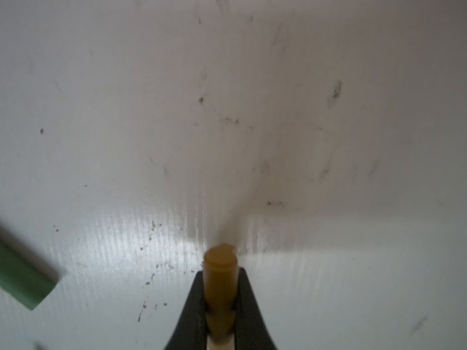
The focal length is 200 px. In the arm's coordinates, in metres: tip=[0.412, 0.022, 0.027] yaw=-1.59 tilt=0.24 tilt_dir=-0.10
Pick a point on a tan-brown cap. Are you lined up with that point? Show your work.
Tan-brown cap: pixel (219, 281)
Where the gripper would land: (216, 281)
Error right in the image: about 0.001 m
Error up in the image: about 0.011 m
Image right, in the arm's axes = (cos(yaw), sin(yaw)) = (cos(-1.59), sin(-1.59)) = (-0.019, -1.000)
Image up, in the arm's axes = (-sin(yaw), cos(yaw)) = (1.000, -0.019)
Move = error right * image right + error up * image up = 0.001 * (-0.019, -1.000) + 0.011 * (1.000, -0.019) = (0.011, -0.001) m
Target = tip + move = (0.412, 0.022) + (0.011, -0.001) = (0.423, 0.021) m
Distance to move = sqrt(0.011^2 + (-0.001)^2) = 0.011 m
Lined up (within 0.02 m)? 0.011 < 0.02, so yes
